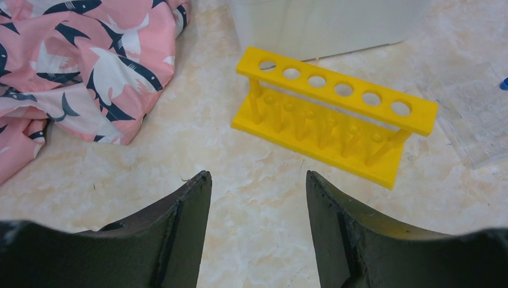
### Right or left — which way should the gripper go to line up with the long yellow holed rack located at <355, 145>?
right

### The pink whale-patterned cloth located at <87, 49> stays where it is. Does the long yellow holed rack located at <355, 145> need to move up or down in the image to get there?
up

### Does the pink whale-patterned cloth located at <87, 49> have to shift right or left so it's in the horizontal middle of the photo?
right

